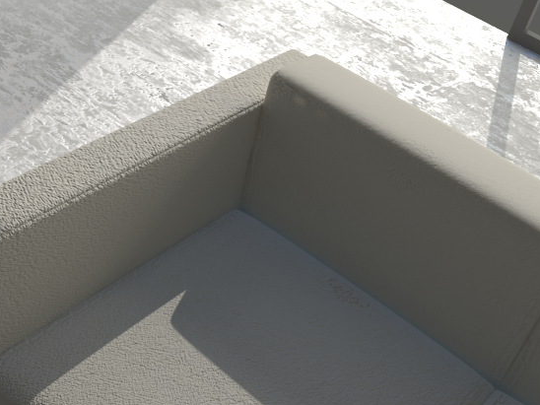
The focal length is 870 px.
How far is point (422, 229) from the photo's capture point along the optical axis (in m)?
1.38

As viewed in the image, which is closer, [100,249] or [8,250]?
[8,250]

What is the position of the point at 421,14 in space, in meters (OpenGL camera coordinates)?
(0.56, 0.69, -3.31)

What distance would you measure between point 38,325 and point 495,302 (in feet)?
2.29

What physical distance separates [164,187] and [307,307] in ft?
1.01

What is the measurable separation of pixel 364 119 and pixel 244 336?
0.39m

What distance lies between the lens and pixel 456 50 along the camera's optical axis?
313 centimetres

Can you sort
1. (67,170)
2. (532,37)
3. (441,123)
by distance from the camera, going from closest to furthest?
(67,170)
(441,123)
(532,37)

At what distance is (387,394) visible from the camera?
133cm

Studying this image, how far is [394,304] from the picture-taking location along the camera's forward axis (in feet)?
4.88

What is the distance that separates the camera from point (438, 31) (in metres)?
3.23

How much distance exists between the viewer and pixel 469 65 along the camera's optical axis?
10.1 ft

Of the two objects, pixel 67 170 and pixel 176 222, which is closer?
pixel 67 170

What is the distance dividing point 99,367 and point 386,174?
0.53 m

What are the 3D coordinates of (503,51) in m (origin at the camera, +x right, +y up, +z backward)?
(0.84, 0.54, -3.20)

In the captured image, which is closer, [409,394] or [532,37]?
[409,394]

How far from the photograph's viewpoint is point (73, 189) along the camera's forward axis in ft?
4.01

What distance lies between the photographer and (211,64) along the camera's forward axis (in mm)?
2721

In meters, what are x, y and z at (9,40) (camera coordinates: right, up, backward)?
(-0.77, 0.47, -2.59)

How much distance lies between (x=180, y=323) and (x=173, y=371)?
10 centimetres

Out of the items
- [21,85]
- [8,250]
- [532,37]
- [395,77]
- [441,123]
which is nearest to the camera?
[8,250]

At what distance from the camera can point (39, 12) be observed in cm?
275

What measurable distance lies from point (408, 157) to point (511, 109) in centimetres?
165
